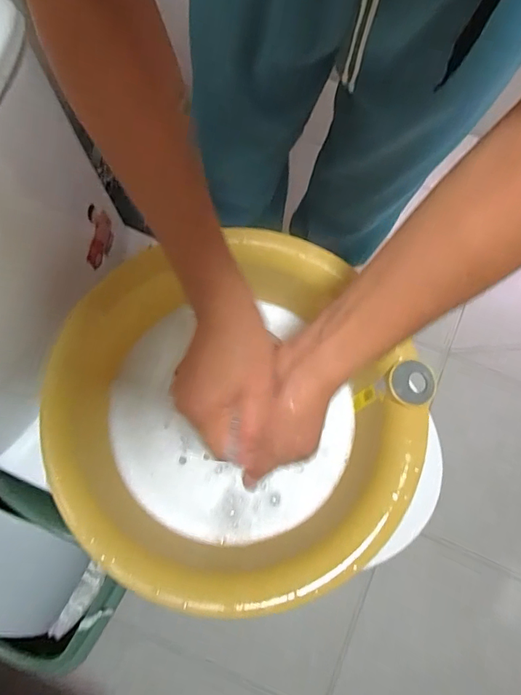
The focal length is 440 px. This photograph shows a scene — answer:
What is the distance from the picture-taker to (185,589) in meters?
0.393

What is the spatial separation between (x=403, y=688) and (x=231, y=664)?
1.106ft

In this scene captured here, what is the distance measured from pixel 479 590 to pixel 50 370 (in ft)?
3.325

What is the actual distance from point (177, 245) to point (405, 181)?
14.70 inches

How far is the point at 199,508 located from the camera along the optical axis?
19.23 inches

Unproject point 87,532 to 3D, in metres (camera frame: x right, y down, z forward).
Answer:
(-0.155, 0.166, 0.396)

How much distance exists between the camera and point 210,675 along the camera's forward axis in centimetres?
85.2

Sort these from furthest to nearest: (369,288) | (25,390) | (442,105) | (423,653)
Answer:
(423,653)
(25,390)
(442,105)
(369,288)

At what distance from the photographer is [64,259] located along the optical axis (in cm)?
50.3

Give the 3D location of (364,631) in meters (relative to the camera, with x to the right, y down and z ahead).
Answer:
(0.212, 0.580, 0.903)

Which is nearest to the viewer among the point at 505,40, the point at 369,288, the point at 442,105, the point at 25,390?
the point at 369,288

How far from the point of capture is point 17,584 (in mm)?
587

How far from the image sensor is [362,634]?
0.900 metres

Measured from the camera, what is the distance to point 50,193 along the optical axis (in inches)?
18.03

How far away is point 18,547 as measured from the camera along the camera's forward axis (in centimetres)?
59.4

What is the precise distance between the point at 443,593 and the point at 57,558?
793 millimetres

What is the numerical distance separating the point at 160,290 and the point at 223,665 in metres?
0.779

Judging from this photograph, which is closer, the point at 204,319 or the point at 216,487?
the point at 204,319

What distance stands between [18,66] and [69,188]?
0.145 metres

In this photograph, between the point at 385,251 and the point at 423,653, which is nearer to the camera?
the point at 385,251

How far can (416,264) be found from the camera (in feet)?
0.868

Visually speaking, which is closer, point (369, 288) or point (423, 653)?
point (369, 288)

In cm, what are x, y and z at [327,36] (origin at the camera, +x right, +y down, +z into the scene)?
(6.0, -27.9, 39.7)
